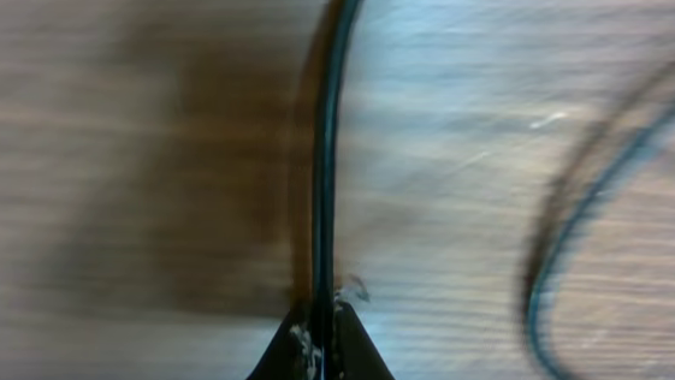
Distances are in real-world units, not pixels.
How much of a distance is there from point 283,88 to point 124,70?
0.034 meters

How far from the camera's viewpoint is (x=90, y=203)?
0.289ft

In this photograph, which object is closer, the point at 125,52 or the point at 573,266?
the point at 125,52

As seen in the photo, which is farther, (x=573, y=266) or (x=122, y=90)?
(x=573, y=266)

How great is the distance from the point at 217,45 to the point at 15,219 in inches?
2.42

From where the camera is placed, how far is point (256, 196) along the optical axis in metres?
0.091

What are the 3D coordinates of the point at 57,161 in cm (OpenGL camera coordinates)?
(-6.3, 0.6, -8.5)

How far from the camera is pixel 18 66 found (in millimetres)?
79

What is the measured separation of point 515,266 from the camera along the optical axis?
102 mm

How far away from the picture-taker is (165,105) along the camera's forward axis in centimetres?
8.4

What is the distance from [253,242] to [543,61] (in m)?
0.080

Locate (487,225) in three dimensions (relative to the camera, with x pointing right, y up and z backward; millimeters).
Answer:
(38, -9, -99)

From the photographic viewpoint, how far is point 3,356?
9.6 cm

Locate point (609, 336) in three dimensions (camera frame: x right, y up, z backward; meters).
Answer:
(0.076, -0.041, -0.111)

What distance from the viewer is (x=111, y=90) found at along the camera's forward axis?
0.270 ft

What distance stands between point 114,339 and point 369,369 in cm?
7.1

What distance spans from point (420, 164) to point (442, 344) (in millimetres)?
51

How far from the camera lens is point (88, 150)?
0.085 metres

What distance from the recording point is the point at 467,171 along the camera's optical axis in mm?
94

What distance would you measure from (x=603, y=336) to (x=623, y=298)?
0.012 meters
